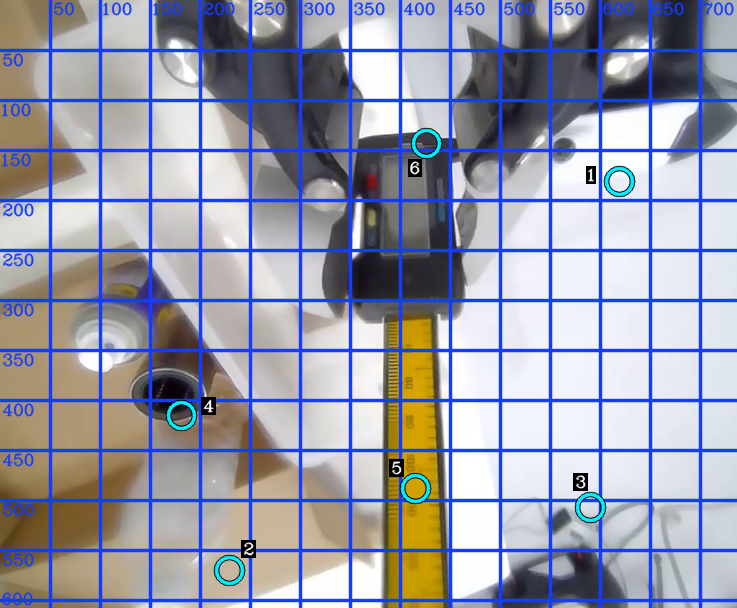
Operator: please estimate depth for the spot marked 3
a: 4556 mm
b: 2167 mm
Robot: b
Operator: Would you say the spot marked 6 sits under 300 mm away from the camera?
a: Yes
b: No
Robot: a
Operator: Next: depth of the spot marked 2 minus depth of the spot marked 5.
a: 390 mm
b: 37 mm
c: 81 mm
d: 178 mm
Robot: a
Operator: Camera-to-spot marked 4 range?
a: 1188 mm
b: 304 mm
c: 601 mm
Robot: b
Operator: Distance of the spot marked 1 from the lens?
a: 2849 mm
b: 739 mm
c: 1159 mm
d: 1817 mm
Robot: c
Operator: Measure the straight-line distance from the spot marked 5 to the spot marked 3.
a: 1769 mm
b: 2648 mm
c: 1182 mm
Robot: b
